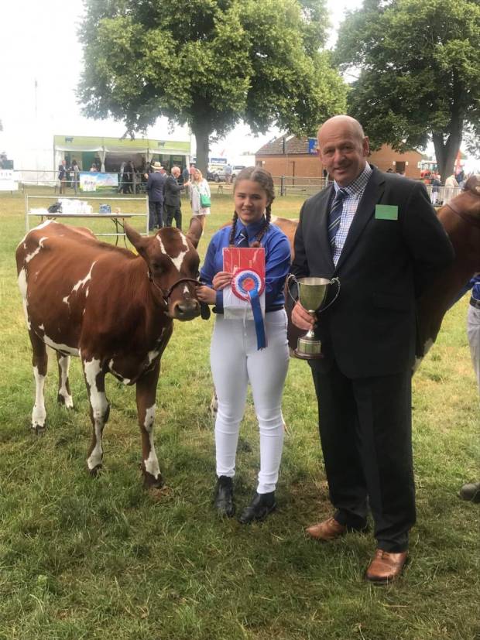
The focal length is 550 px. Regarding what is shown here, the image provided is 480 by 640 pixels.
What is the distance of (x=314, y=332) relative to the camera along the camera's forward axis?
9.63 ft

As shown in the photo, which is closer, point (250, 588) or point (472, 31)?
point (250, 588)

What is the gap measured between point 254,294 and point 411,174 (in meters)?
53.9

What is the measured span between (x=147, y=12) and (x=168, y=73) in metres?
4.49

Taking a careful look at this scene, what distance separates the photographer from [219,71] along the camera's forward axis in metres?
27.1

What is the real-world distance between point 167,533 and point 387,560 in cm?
131

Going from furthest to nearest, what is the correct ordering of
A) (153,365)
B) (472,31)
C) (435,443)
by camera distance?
1. (472,31)
2. (435,443)
3. (153,365)

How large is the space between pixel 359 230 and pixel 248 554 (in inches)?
76.9

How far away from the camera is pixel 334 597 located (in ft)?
9.20

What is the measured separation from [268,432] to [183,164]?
3598 cm

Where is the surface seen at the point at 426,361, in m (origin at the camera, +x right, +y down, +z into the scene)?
(2.28, 0.51, 6.64)

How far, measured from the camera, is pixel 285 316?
3307 millimetres

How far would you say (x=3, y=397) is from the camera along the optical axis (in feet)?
17.4

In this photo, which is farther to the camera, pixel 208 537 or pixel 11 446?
pixel 11 446

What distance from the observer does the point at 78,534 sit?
332 centimetres

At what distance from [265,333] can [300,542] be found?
1.29m

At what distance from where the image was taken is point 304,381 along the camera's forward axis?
19.4 ft

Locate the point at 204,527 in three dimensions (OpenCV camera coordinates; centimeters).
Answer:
(-22, 131, 344)

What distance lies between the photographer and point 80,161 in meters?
34.3

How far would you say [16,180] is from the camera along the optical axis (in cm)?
2616

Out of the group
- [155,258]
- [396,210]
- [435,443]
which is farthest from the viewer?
[435,443]

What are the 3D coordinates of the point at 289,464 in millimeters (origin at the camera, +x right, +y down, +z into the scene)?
(387, 1123, 4230)

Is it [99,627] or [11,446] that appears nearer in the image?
[99,627]
